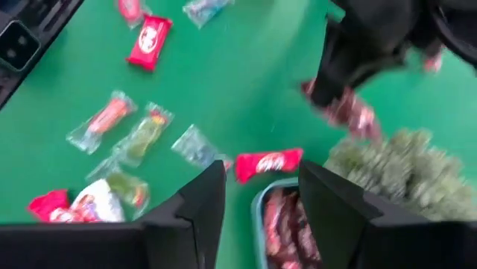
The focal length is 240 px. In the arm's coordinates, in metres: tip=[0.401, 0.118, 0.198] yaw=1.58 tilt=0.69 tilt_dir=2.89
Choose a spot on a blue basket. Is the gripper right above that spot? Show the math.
Blue basket: at (291, 182)
Where the gripper would land: (213, 196)
Error right in the picture: about 0.078 m
Error up in the picture: about 0.012 m
Picture right, in the arm's axes = (cos(yaw), sin(yaw)) = (cos(1.58), sin(1.58)) = (-0.009, 1.000)
Picture up, in the arm's axes = (-sin(yaw), cos(yaw)) = (-1.000, -0.009)
Move = error right * picture right + error up * picture up = 0.078 * (-0.009, 1.000) + 0.012 * (-1.000, -0.009) = (-0.013, 0.078) m
Target = tip + move = (0.401, 0.118) + (-0.013, 0.078) = (0.388, 0.196) m
Length of the move = sqrt((-0.013)^2 + 0.078^2) = 0.079 m
Lined up (within 0.02 m)? 0.079 >= 0.02, so no
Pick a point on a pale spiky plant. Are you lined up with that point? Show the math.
Pale spiky plant: at (399, 168)
Where the gripper would land: (213, 196)
Error right in the picture: about 0.153 m
Error up in the picture: about 0.020 m
Picture right, in the arm's axes = (cos(yaw), sin(yaw)) = (cos(1.58), sin(1.58)) = (-0.009, 1.000)
Picture up, in the arm's axes = (-sin(yaw), cos(yaw)) = (-1.000, -0.009)
Move = error right * picture right + error up * picture up = 0.153 * (-0.009, 1.000) + 0.020 * (-1.000, -0.009) = (-0.021, 0.153) m
Target = tip + move = (0.401, 0.118) + (-0.021, 0.153) = (0.380, 0.271) m
Length of the move = sqrt((-0.021)^2 + 0.153^2) = 0.154 m
Lined up (within 0.02 m)? 0.154 >= 0.02, so no
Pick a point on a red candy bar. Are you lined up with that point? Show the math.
Red candy bar: at (143, 57)
Where the gripper would land: (213, 196)
Error right in the picture: about -0.095 m
Error up in the picture: about 0.165 m
Picture right, in the arm's axes = (cos(yaw), sin(yaw)) = (cos(1.58), sin(1.58)) = (-0.009, 1.000)
Picture up, in the arm's axes = (-sin(yaw), cos(yaw)) = (-1.000, -0.009)
Move = error right * picture right + error up * picture up = -0.095 * (-0.009, 1.000) + 0.165 * (-1.000, -0.009) = (-0.164, -0.096) m
Target = tip + move = (0.401, 0.118) + (-0.164, -0.096) = (0.237, 0.022) m
Length of the move = sqrt((-0.164)^2 + (-0.096)^2) = 0.190 m
Lined up (within 0.02 m)? 0.190 >= 0.02, so no
